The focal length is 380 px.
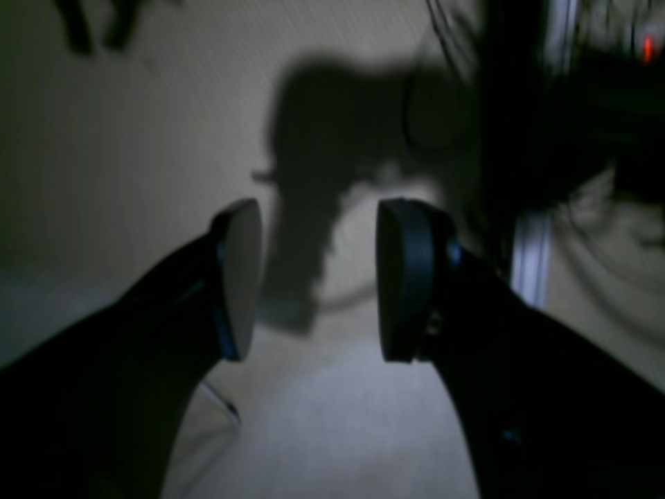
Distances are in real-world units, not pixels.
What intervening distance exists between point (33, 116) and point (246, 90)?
0.152m

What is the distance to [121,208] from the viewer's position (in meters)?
0.261

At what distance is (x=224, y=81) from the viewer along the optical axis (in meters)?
0.235

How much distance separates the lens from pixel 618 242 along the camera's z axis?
0.243 metres

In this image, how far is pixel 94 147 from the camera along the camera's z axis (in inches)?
9.93

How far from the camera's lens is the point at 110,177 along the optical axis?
0.840ft

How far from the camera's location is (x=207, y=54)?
0.762 ft

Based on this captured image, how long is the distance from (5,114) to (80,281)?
12.6 cm

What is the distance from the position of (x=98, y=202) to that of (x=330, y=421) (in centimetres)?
22.9

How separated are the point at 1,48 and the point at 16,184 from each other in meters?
0.090

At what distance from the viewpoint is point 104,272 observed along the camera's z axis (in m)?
0.273

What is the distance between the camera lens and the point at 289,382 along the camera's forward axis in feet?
0.908

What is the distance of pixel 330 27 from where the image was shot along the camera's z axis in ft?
0.723

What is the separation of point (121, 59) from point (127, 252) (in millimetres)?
128

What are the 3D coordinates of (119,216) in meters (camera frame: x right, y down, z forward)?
(-0.150, -0.023, 0.263)

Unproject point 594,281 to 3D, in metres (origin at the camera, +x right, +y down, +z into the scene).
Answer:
(0.175, 0.021, 0.252)

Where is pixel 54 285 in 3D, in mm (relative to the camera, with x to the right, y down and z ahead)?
(-210, 27, 279)

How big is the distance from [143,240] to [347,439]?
0.683ft
